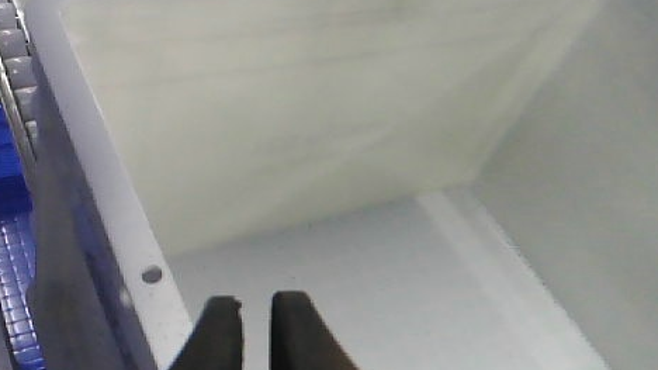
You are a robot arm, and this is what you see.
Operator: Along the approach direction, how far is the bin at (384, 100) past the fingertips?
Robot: In the gripper's forward direction, the gap from the tips to the bin at (384, 100) measures 0.313 metres.
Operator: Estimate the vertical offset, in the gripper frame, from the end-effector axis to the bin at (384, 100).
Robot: For the arm to point straight at the bin at (384, 100), its up/down shift in the tool frame is 0.047 metres down.
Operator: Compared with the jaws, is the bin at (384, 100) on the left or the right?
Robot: From the hand's current position, the bin at (384, 100) is to the right.
